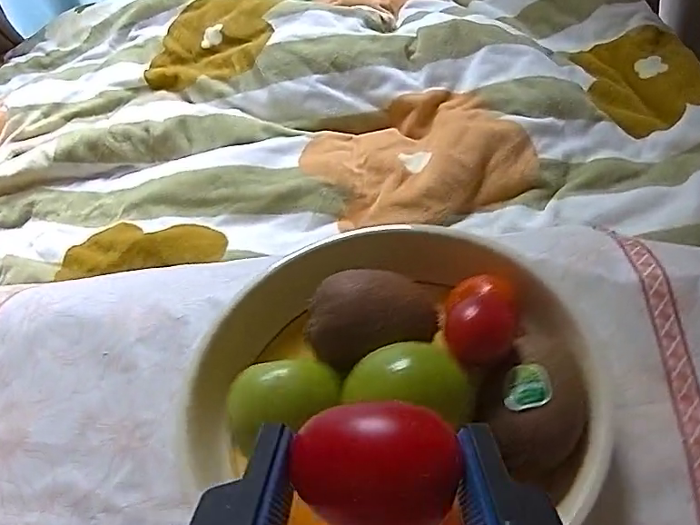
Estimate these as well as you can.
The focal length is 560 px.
Query: If the red tomato seen at 376,470 and the small tomato seen at 480,324 were lined up directly in front of the lens without changing how far each is from it, which would be at least partly hidden, the small tomato seen at 480,324 or the red tomato seen at 376,470?
Result: the small tomato
Query: In standard image coordinates, where y grows downward, which of the small tomato seen at 480,324 or the red tomato seen at 376,470 has the larger y value?
Result: the red tomato
Query: With only the camera's flash as light, would the red tomato seen at 376,470 receive less flash light than the small tomato seen at 480,324?
Result: no
